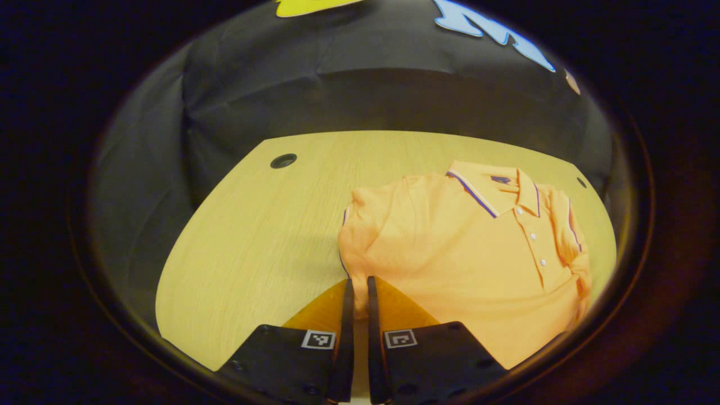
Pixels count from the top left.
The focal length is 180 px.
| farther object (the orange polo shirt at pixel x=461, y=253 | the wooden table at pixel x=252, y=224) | the wooden table |
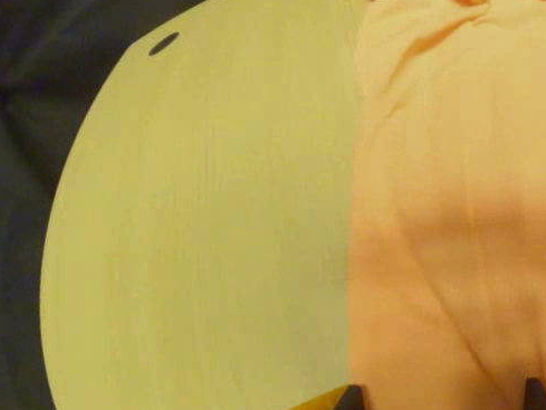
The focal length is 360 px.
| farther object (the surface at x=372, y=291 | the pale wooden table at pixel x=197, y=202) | the pale wooden table at pixel x=197, y=202 |
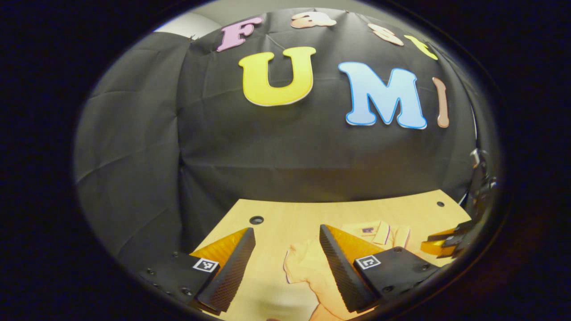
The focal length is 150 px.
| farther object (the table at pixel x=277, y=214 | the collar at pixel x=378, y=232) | the table |
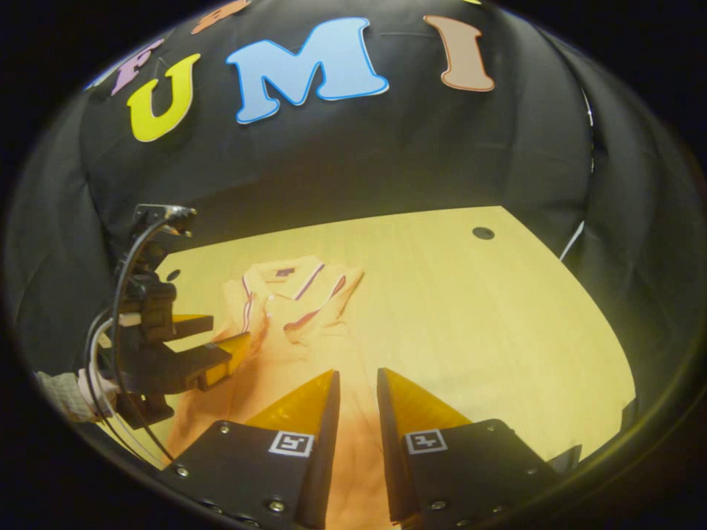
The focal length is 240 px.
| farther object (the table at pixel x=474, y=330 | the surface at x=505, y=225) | the surface at x=505, y=225 |
